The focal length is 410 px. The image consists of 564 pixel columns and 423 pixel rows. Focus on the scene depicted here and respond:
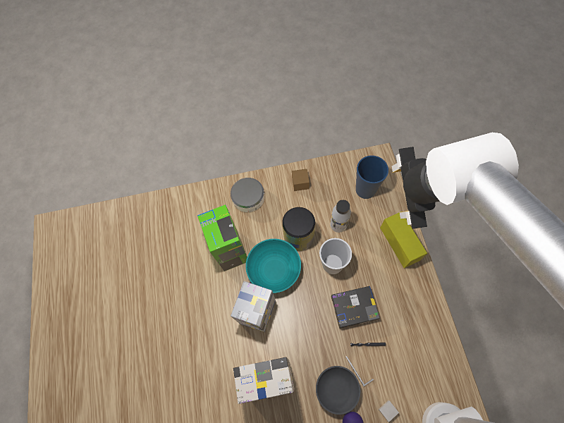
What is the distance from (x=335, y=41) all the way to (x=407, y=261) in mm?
1794

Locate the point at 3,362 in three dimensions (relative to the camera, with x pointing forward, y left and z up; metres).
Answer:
(1.754, 1.207, -0.655)

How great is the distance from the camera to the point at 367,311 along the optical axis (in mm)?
902

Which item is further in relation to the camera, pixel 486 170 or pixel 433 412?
pixel 433 412

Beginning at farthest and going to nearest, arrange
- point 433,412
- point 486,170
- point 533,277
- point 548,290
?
1. point 533,277
2. point 433,412
3. point 486,170
4. point 548,290

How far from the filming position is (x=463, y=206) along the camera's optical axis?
192.5cm

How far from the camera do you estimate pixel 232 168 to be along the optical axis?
206.1cm

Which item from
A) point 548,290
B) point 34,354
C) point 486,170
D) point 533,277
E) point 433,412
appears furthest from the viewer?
point 533,277

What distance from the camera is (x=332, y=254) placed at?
97.7 cm

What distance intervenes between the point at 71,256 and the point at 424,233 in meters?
1.48

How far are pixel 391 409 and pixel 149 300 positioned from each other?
0.59 metres

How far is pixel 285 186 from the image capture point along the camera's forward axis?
1.06 meters

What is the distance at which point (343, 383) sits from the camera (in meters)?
0.87

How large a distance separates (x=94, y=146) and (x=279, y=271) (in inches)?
63.63

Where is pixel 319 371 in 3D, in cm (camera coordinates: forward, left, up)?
(88.5, -8.2, -34.9)

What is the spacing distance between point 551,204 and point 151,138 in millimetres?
2008

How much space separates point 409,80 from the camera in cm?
221.5

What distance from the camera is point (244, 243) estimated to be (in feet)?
3.29

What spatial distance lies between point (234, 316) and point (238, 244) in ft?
0.48

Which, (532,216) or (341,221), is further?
(341,221)

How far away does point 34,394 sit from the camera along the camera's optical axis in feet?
2.93

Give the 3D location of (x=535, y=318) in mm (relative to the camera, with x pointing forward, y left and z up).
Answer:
(1721, -1076, -454)
